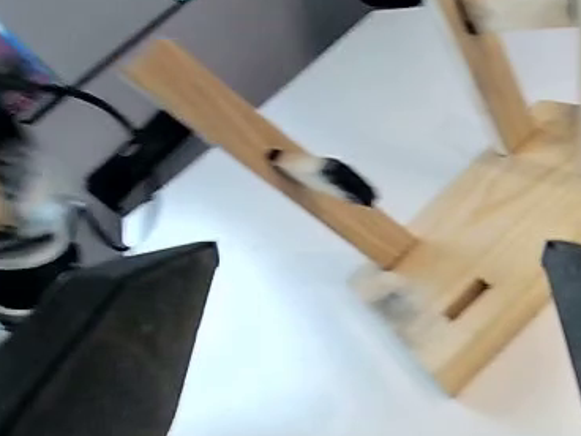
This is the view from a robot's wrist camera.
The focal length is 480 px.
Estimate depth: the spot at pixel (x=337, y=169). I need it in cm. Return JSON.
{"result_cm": 25.0}
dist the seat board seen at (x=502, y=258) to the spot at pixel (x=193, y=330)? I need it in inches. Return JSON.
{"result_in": 10.0}
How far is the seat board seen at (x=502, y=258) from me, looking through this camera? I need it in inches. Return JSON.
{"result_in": 11.5}
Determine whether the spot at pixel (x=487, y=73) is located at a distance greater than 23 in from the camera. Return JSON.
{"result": false}
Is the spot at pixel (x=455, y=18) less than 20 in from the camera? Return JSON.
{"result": true}
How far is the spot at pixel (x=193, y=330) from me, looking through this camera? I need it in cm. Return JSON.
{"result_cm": 9.1}
